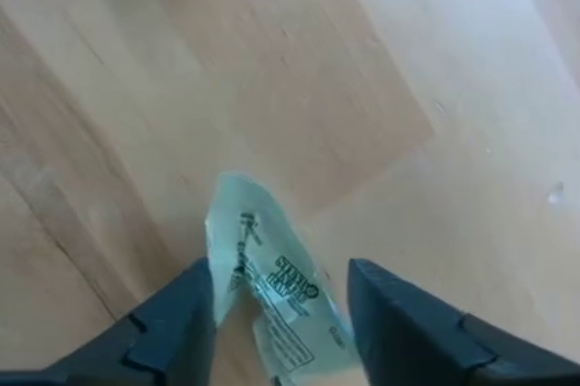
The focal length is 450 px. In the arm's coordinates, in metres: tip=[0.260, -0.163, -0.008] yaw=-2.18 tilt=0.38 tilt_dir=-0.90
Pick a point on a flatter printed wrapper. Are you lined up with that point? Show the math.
Flatter printed wrapper: at (257, 254)
Where the gripper would land: (292, 283)
Offset right in the picture ≈ -0.009 m
Offset up in the picture ≈ 0.008 m
Picture right, in the arm's axes = (cos(yaw), sin(yaw)) = (cos(-2.18), sin(-2.18)) = (-0.572, -0.820)
Picture up, in the arm's axes = (-sin(yaw), cos(yaw)) = (0.820, -0.572)
Move = offset right × picture right + offset up × picture up = -0.009 × (-0.572, -0.820) + 0.008 × (0.820, -0.572) = (0.012, 0.003) m
Goal = tip + move = (0.260, -0.163) + (0.012, 0.003) = (0.272, -0.160) m
Length of the move = √(0.012² + 0.003²) = 0.012 m
Lined up (within 0.02 m)? 0.012 < 0.02, so yes
